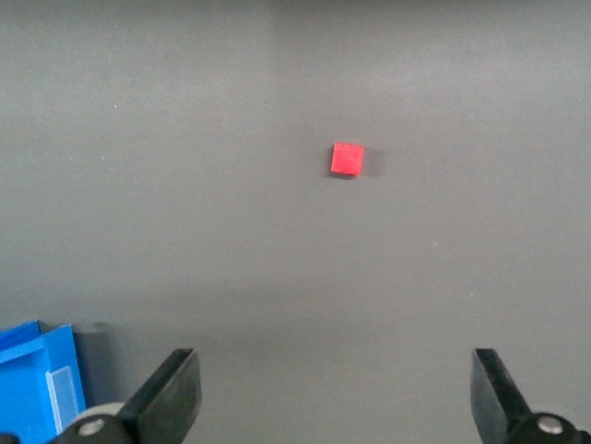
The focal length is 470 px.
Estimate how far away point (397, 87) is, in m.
0.59
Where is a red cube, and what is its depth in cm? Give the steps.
Pixel: (347, 160)
Endpoints: (345, 176), (349, 143)
Apparent span = sqrt((349 - 345)^2 + (176 - 143)^2) = 33 px
Real span: about 4.0 cm
Distance from the camera = focal length * real span / apparent span = 470 * 4.0 / 33 = 57.0 cm
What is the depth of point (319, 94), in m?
0.60
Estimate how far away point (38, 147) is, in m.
0.61
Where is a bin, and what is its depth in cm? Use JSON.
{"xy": [19, 381], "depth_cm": 62.5}
